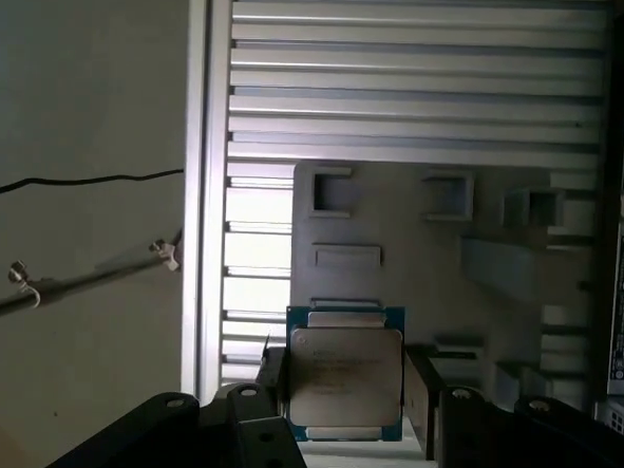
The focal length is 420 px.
Operator: How far off is the grey tray at pixel (396, 221) from whoever took this picture?
1: 0.356m
2: 0.230m
Robot: 1
Operator: How far off is the cpu at pixel (346, 374) from whoever took this picture?
1: 0.099m
2: 0.156m
Robot: 2
Operator: How far off is point (5, 119) from whoever took this picture?
1: 1.209m
2: 0.741m
Robot: 1
Operator: How far off is point (117, 362) from whoever took this picture?
1: 0.676m
2: 1.231m
Robot: 2
Operator: How far off is point (225, 357) from whoever took this picture?
1: 0.235m
2: 0.375m
3: 0.147m
Robot: 2
Operator: How far off is point (199, 384) from whoever took this picture?
1: 0.213m
2: 0.671m
3: 0.378m
4: 0.120m
Robot: 3
Operator: Which has more distance from the camera: point (307, 211) or point (76, 367)?
1: point (76, 367)
2: point (307, 211)
Robot: 1
